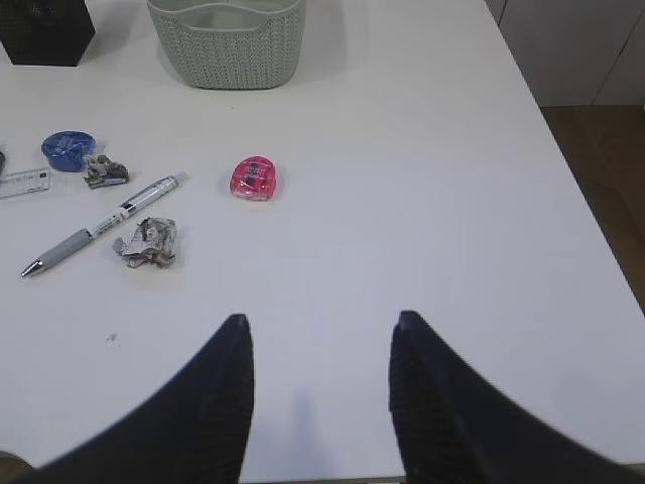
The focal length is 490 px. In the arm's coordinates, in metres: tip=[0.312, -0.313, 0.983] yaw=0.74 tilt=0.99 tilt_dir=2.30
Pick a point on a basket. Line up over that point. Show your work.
Basket: at (234, 44)
Spot straight below the gripper: (307, 456)
Offset right in the picture ≈ -0.069 m
Offset up in the picture ≈ 0.356 m
Picture right, in the arm's axes = (cos(yaw), sin(yaw)) = (cos(0.74), sin(0.74)) = (0.738, 0.674)
Picture up, in the arm's axes = (-sin(yaw), cos(yaw)) = (-0.674, 0.738)
Move = offset right · picture right + offset up · picture up = -0.069 · (0.738, 0.674) + 0.356 · (-0.674, 0.738) = (-0.291, 0.216) m
New position = tip + move = (0.312, -0.313) + (-0.291, 0.216) = (0.021, -0.097) m
Distance to move = √((-0.291)² + 0.216²) = 0.362 m
Lined up already (within 0.02 m)? 0.362 ≥ 0.02, so no
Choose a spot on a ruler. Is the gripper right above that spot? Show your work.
Ruler: at (34, 180)
Spot straight below the gripper: (307, 456)
Offset right in the picture ≈ -0.234 m
Offset up in the picture ≈ 0.223 m
Picture right, in the arm's axes = (cos(yaw), sin(yaw)) = (cos(0.74), sin(0.74)) = (0.738, 0.674)
Picture up, in the arm's axes = (-sin(yaw), cos(yaw)) = (-0.674, 0.738)
Move = offset right · picture right + offset up · picture up = -0.234 · (0.738, 0.674) + 0.223 · (-0.674, 0.738) = (-0.323, 0.007) m
New position = tip + move = (0.312, -0.313) + (-0.323, 0.007) = (-0.011, -0.306) m
Distance to move = √((-0.323)² + 0.007²) = 0.323 m
Lined up (within 0.02 m)? 0.323 ≥ 0.02, so no
